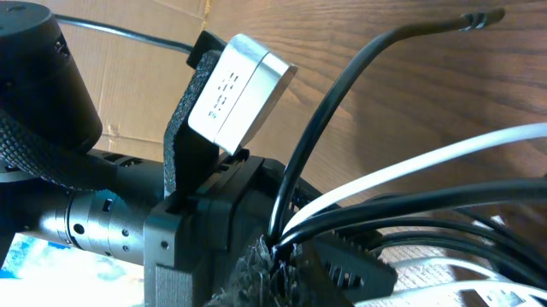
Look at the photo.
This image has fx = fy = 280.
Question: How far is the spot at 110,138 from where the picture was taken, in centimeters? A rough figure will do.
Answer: 78

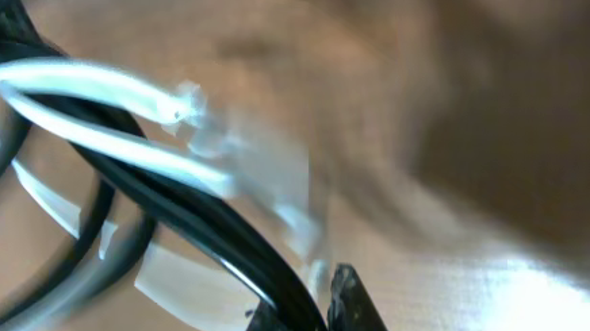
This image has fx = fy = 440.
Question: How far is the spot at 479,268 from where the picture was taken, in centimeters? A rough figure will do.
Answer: 11

